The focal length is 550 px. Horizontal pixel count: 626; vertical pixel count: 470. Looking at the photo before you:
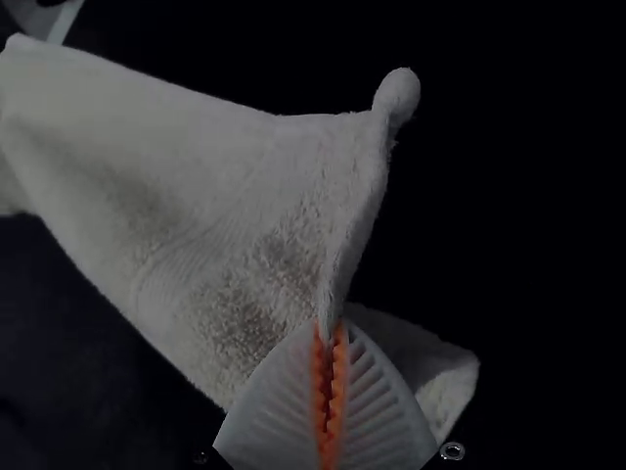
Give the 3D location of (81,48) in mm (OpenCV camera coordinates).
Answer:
(-323, -266, 619)

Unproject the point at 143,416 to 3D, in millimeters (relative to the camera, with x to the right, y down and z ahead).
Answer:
(-114, 110, 316)

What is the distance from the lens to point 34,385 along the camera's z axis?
1.388 ft

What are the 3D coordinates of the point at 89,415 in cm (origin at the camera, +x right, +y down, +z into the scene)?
(-17.3, 12.8, 35.3)

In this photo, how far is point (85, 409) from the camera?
1.174 ft

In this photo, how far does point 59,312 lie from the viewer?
1.391 feet

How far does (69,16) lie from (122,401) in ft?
2.48

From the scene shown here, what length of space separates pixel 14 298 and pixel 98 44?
1.060ft

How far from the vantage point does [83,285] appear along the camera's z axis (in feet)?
1.35

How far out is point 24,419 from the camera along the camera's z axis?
42.4 centimetres

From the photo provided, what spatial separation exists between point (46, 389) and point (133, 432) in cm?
15.0

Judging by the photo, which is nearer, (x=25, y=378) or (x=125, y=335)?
(x=125, y=335)

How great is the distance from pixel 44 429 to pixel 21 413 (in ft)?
0.22

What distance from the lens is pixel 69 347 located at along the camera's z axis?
1.301 feet

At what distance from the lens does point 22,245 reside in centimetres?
52.7

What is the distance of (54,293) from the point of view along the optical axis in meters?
0.44

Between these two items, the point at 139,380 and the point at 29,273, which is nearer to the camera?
the point at 139,380

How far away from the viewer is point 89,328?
1.262 ft

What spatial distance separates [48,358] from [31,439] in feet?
0.29

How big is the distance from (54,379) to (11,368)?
0.401 ft

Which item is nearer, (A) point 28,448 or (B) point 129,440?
(B) point 129,440
